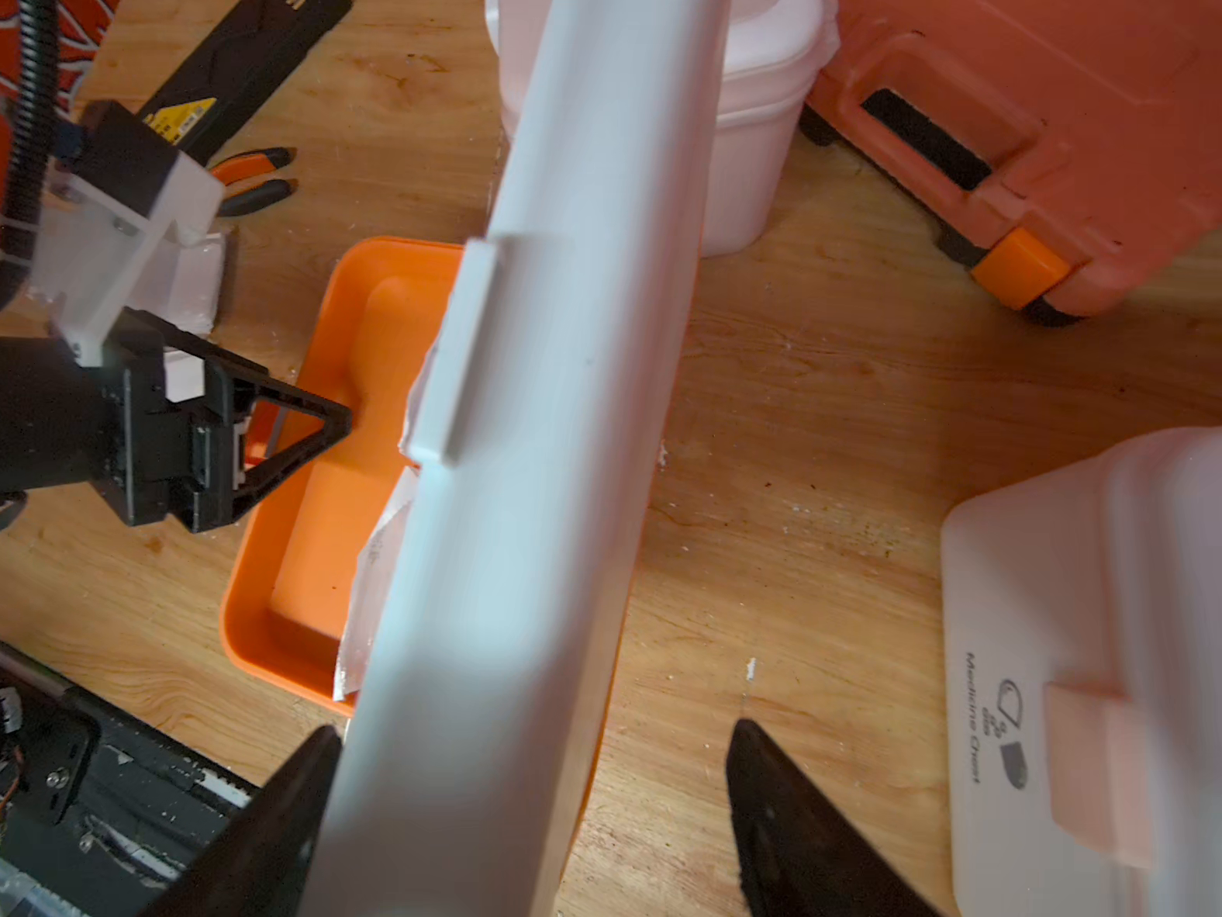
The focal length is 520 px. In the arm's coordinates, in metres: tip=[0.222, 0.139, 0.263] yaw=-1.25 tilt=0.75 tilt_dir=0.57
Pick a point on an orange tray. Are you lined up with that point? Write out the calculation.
Orange tray: at (298, 593)
Going straight down, the gripper lands at: (630, 649)
Offset right in the picture ≈ -0.182 m
Offset up in the picture ≈ 0.029 m
Picture right, in the arm's axes = (cos(yaw), sin(yaw)) = (cos(-1.25), sin(-1.25)) = (0.315, -0.949)
Picture up, in the arm's axes = (-sin(yaw), cos(yaw)) = (0.949, 0.315)
Move = offset right * picture right + offset up * picture up = -0.182 * (0.315, -0.949) + 0.029 * (0.949, 0.315) = (-0.030, 0.182) m
Goal = tip + move = (0.222, 0.139) + (-0.030, 0.182) = (0.192, 0.321) m
Length of the move = sqrt((-0.030)^2 + 0.182^2) = 0.184 m
Lined up (within 0.02 m)? 0.184 >= 0.02, so no
